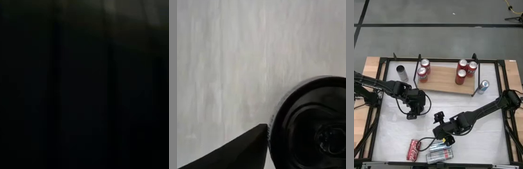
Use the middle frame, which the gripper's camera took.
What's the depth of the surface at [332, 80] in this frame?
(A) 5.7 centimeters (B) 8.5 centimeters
(B) 8.5 centimeters
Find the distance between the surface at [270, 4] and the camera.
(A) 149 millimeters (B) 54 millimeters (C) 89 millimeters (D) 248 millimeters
(D) 248 millimeters
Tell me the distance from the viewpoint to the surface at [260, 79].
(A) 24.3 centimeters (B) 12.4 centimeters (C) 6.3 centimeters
(A) 24.3 centimeters
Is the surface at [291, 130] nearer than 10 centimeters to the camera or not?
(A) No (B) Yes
(B) Yes
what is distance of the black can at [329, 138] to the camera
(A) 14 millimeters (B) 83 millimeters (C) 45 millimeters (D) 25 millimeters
(B) 83 millimeters
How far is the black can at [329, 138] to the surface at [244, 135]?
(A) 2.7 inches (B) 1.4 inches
(B) 1.4 inches
